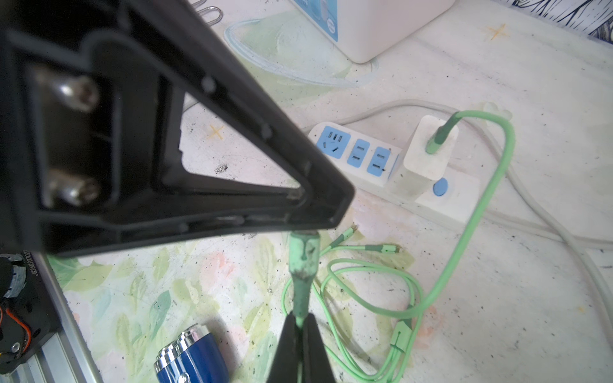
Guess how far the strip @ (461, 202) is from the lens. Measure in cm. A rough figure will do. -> 22
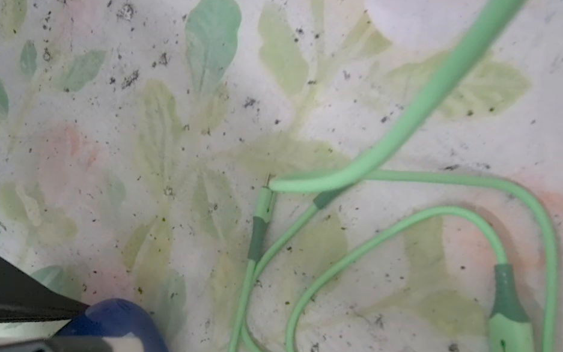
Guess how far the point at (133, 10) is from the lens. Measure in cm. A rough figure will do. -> 23
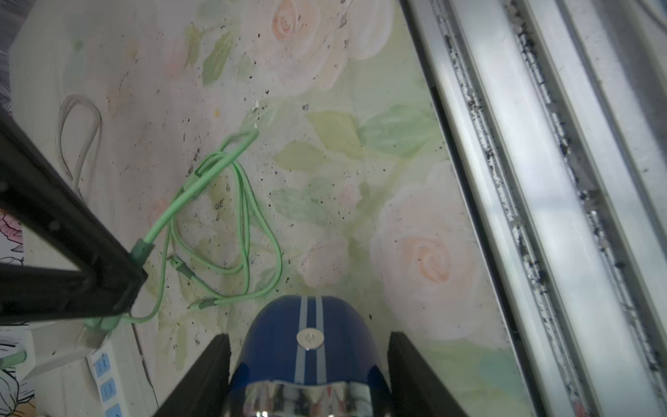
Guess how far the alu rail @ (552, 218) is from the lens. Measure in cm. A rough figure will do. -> 14
